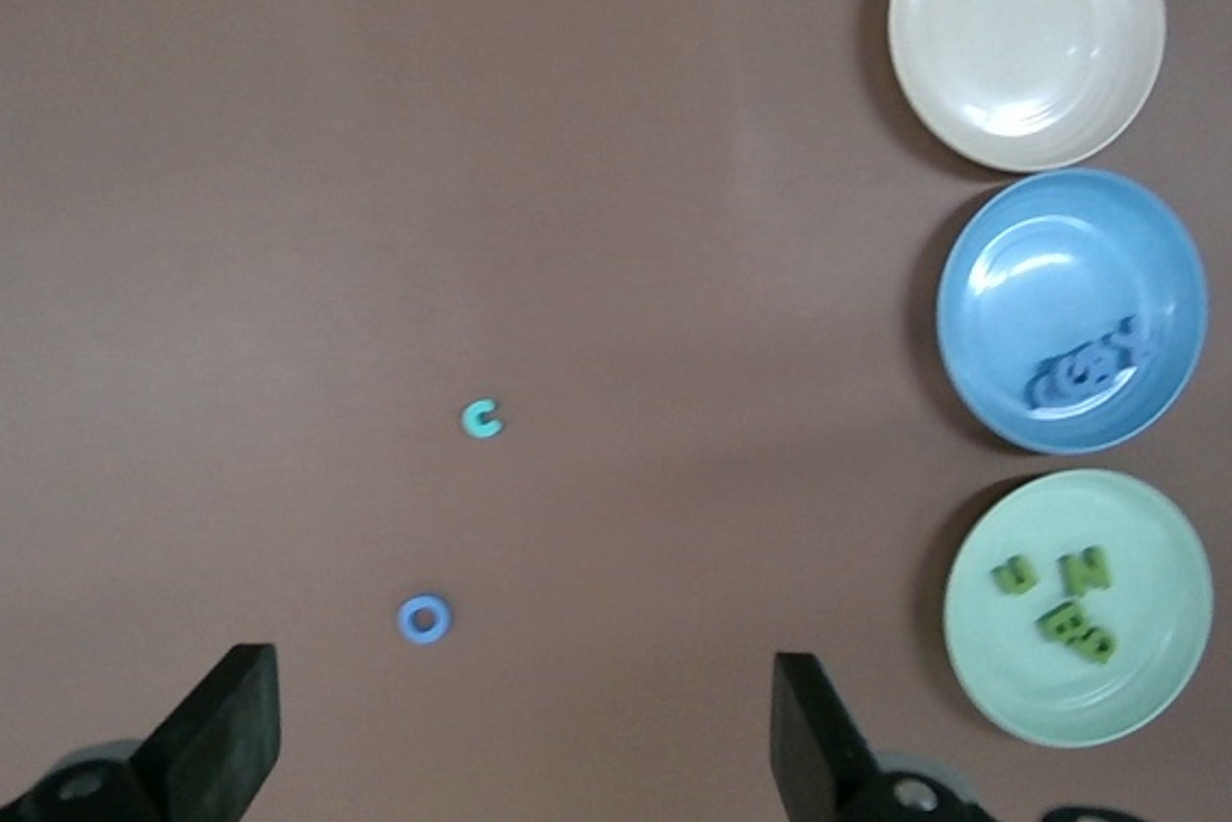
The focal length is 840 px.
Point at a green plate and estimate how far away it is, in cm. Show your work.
Position in the image: (1081, 679)
Edge pixels: (1078, 471), (1078, 745)
Size in the image = 745 − 471 = 274 px
Real size ≈ 19.7 cm
Distance = focal length × real size ÷ size in the image = 840 × 19.7 ÷ 274 = 60.4 cm
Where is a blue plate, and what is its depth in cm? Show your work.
Position in the image: (1072, 289)
Edge pixels: (972, 411), (1170, 213)
Size in the image = √((1170 − 972)² + (411 − 213)²) = 280 px
Real size ≈ 19.7 cm
Distance = focal length × real size ÷ size in the image = 840 × 19.7 ÷ 280 = 59.1 cm
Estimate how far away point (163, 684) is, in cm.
56.6
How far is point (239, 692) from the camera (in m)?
0.13
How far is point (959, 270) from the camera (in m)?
0.58
